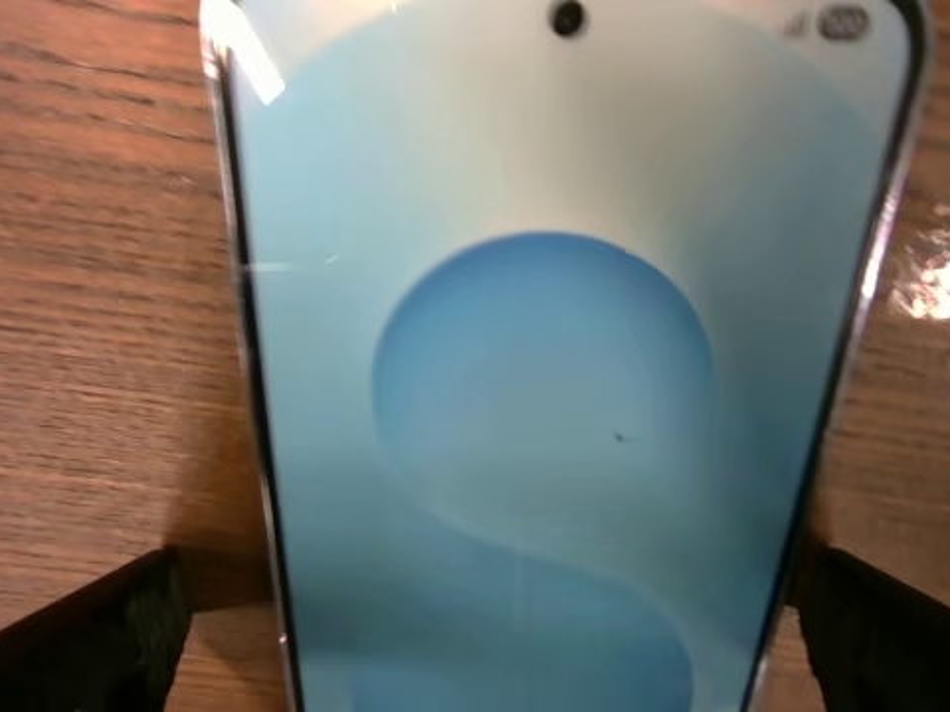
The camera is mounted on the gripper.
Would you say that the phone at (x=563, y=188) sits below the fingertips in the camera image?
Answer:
no
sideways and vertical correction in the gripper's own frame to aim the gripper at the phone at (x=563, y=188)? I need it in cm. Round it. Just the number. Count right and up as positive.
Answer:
[1, 6]
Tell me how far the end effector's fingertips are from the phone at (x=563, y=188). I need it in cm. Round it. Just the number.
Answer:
6
